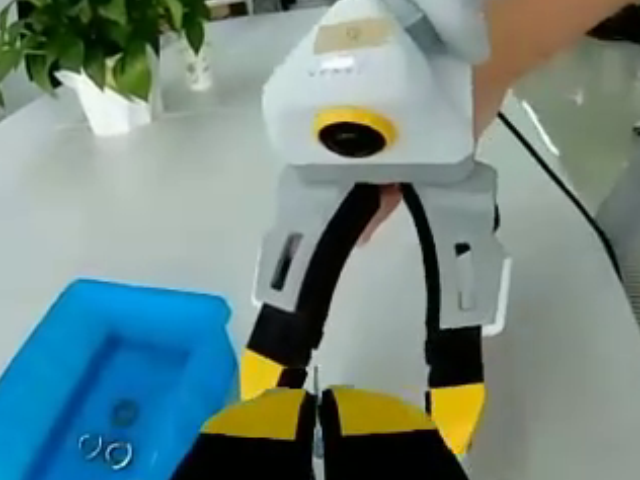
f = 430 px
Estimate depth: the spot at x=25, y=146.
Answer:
658 millimetres
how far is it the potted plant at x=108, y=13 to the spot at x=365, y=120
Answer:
470 millimetres
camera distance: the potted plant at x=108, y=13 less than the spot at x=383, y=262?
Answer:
no
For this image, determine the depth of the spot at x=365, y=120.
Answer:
124 millimetres
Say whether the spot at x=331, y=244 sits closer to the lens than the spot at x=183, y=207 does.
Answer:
yes
